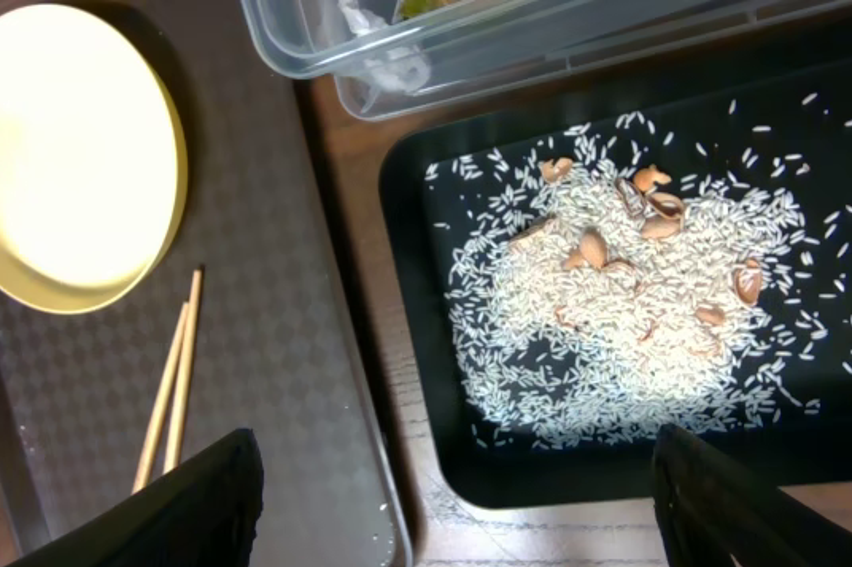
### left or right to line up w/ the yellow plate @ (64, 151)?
Left

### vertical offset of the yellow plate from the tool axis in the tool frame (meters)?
0.012 m up

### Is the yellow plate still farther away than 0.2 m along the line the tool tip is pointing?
Yes

